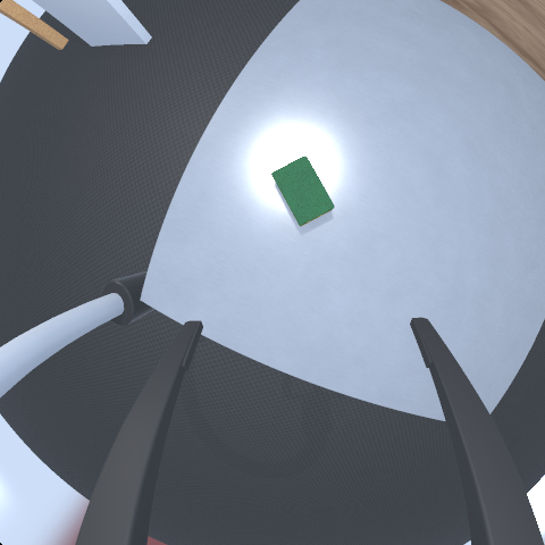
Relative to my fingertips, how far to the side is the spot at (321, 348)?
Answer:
2.9 cm to the right
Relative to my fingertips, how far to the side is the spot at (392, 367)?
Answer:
16.1 cm to the right
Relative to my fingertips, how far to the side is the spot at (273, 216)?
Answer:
4.9 cm to the left
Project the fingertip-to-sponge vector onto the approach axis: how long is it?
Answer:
26.2 cm
